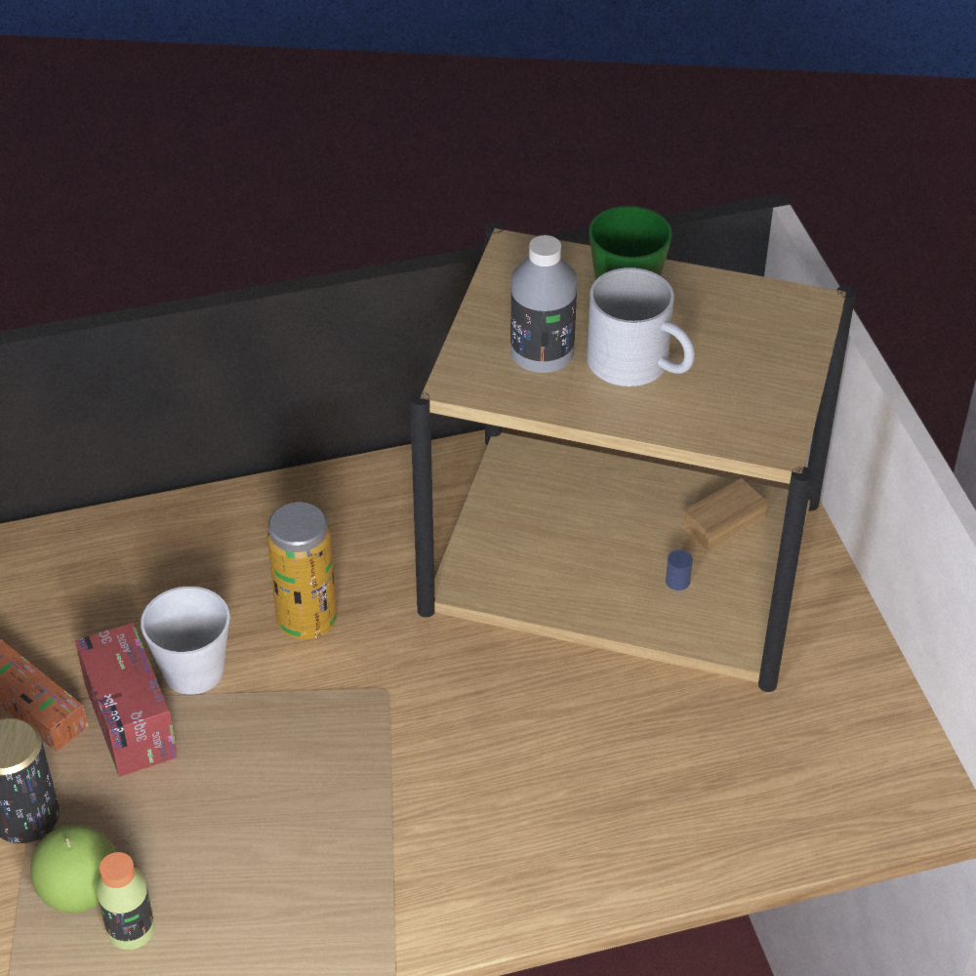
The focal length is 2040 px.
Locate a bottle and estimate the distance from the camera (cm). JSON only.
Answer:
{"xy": [124, 902], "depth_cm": 185.4}

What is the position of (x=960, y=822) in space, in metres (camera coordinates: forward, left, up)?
(2.011, -0.465, -0.329)

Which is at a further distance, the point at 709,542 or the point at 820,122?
the point at 820,122

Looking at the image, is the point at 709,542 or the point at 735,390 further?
the point at 709,542

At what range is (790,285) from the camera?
6.842ft

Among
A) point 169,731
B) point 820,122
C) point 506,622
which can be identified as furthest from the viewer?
point 820,122

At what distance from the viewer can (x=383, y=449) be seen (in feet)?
7.804

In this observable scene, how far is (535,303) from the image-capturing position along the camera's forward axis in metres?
1.931

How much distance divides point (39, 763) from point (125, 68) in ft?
8.974

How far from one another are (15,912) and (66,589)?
1.328 ft

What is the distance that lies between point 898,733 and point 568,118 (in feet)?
7.920

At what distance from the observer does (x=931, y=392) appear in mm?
3689

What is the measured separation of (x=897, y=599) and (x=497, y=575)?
0.425 metres

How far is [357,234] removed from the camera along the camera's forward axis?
399.4 centimetres

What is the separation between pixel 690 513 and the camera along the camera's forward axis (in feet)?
7.337

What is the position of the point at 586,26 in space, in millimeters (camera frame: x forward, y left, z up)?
(4341, -208, 980)

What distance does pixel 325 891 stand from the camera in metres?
1.952

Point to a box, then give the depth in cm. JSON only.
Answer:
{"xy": [127, 699], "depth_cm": 201.4}

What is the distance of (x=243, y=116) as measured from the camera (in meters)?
4.261
